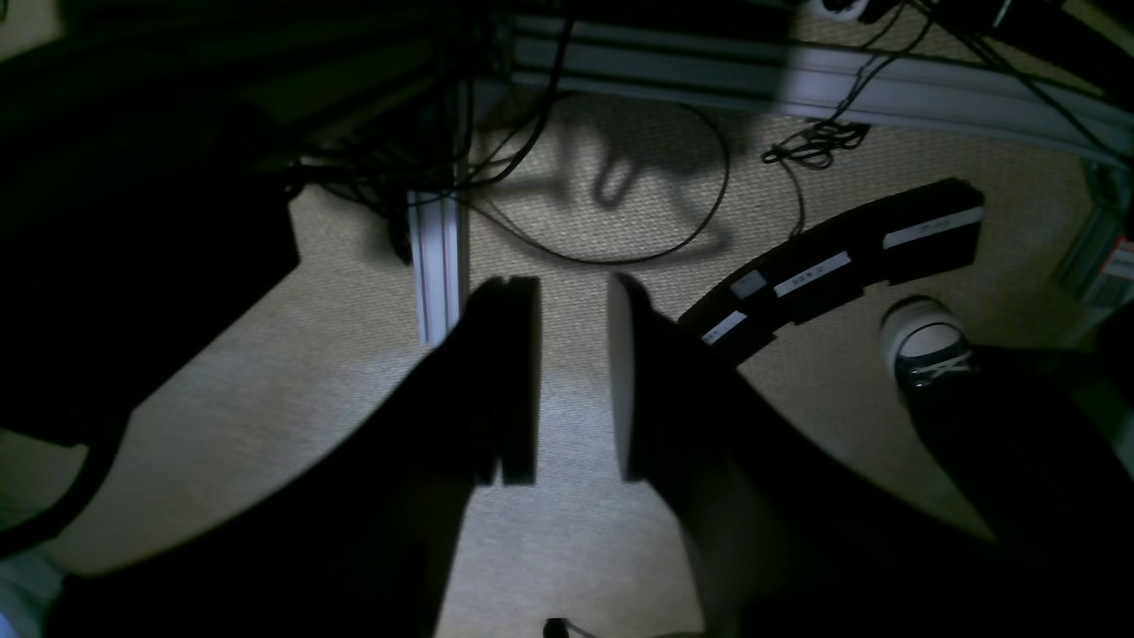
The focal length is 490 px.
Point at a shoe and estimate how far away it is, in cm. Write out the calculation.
Location: (925, 341)
Endpoints: (912, 298), (935, 382)
Apparent size = sqrt((935 - 912)^2 + (382 - 298)^2) = 87 px
True size: about 12.8 cm
Depth = focal length * true size / apparent size = 490 * 12.8 / 87 = 72.1 cm
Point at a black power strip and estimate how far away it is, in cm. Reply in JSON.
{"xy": [842, 260], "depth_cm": 60.8}
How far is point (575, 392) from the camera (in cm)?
86.4
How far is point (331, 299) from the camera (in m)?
0.774
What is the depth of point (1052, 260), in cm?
70.1
